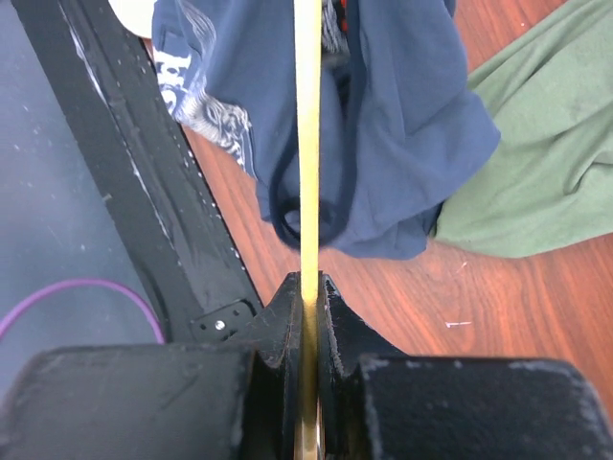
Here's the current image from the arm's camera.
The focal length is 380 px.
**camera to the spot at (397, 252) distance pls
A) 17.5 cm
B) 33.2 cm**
B)

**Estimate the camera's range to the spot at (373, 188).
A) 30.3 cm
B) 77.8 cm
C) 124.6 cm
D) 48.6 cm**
A)

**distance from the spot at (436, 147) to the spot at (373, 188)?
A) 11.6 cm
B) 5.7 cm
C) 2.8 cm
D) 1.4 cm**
B)

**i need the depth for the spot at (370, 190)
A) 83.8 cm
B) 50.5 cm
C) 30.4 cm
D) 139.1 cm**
C)

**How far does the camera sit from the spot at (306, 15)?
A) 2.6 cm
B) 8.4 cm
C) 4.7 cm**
B)

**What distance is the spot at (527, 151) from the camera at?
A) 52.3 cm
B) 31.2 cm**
B)

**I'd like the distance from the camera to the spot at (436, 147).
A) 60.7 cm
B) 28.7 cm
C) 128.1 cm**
B)

